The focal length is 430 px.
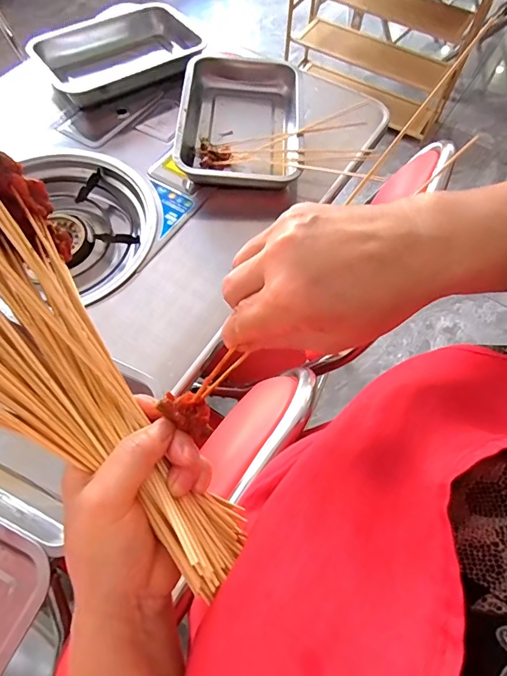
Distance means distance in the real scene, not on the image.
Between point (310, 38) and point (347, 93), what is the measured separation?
115.4 cm

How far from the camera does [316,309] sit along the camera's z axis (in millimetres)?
200

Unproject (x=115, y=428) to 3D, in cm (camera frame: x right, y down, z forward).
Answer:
(-8.0, 5.3, 25.1)

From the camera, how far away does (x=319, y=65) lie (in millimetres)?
1974

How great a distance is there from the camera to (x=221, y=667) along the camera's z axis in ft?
0.629

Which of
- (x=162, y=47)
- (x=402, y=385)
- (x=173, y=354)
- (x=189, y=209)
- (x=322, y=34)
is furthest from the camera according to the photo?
(x=322, y=34)

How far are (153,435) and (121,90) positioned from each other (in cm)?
81.5

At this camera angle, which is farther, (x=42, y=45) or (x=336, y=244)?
(x=42, y=45)

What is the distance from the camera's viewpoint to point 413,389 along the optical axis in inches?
9.49

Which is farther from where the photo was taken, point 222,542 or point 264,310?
point 222,542

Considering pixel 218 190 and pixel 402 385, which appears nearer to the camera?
pixel 402 385

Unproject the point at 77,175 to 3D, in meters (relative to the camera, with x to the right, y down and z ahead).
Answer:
(-0.310, -0.288, 0.760)

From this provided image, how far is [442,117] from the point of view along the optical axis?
6.413ft

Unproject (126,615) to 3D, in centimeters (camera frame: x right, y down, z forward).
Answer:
(-6.6, 14.3, 22.2)

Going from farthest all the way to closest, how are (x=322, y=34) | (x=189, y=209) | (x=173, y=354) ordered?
1. (x=322, y=34)
2. (x=189, y=209)
3. (x=173, y=354)

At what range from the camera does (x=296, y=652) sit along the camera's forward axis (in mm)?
172

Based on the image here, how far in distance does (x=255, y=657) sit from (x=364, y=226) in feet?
0.656

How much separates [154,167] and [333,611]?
74.0cm

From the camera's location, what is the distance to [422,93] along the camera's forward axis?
5.845ft

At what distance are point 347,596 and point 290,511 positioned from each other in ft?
0.191

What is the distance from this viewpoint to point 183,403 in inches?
9.87

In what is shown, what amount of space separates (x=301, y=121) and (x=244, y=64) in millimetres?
170

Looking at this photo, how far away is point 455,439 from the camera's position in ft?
0.589
